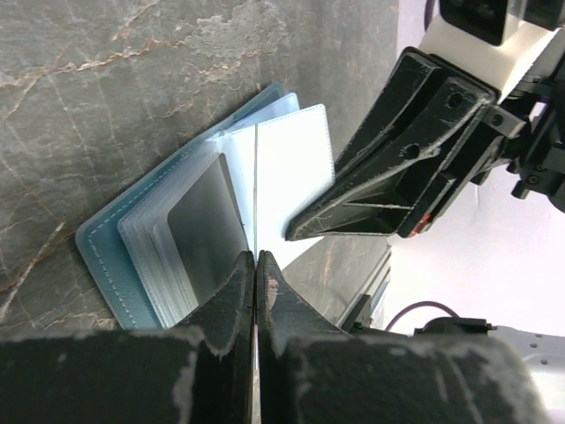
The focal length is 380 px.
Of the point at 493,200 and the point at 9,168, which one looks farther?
the point at 493,200

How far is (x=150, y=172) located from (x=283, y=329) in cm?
9.2

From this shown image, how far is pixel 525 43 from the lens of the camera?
20.2 cm

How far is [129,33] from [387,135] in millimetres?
156

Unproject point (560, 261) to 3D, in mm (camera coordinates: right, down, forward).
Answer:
(432, 77, 616)

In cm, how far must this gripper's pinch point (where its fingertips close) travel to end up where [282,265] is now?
7.8

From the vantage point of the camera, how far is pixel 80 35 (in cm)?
11.5

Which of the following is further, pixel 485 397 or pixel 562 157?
pixel 562 157

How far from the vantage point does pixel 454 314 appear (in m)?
0.69

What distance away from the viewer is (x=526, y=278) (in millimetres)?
641

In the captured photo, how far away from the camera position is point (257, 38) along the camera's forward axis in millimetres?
214

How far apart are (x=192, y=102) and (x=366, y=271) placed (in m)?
0.43

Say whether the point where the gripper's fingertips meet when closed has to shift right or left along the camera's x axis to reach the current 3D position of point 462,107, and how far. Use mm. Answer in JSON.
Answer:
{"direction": "right", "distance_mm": 99}

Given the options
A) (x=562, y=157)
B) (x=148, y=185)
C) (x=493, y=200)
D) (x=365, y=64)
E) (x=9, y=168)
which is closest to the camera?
(x=9, y=168)

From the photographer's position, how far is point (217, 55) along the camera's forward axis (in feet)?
0.60

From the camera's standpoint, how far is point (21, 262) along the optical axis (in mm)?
104

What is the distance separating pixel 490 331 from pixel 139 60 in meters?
0.40

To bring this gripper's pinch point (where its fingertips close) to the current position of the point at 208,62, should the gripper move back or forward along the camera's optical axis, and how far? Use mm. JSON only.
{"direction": "forward", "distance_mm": 26}

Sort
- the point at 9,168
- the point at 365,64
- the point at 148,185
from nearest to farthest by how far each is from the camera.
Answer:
the point at 9,168, the point at 148,185, the point at 365,64

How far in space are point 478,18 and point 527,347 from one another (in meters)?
0.30

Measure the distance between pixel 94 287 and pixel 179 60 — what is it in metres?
0.10

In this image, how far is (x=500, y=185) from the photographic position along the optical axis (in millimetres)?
627

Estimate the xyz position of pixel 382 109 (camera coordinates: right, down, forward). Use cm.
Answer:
(6.1, -6.2, 23.7)

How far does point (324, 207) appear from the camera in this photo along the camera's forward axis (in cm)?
21.0

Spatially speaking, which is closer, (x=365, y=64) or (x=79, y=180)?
(x=79, y=180)

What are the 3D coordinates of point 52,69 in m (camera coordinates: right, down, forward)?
(-0.068, -0.042, 0.108)

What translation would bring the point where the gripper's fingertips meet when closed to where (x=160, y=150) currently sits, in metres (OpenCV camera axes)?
(-0.039, -0.044, 0.003)
